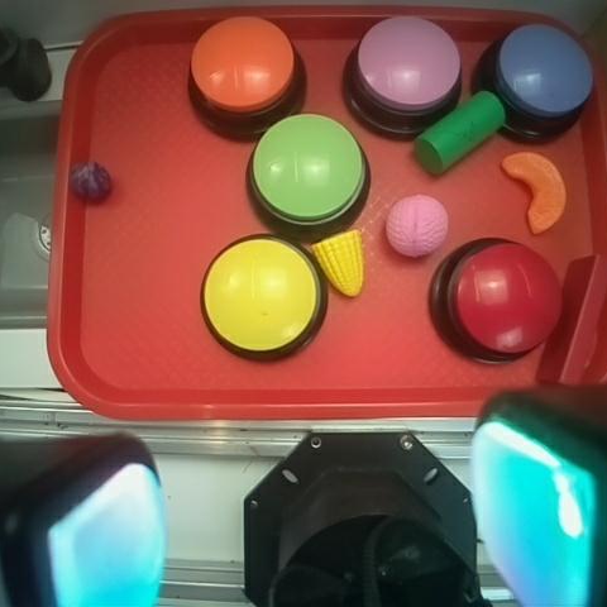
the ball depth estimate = 28 centimeters
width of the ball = 3 centimeters
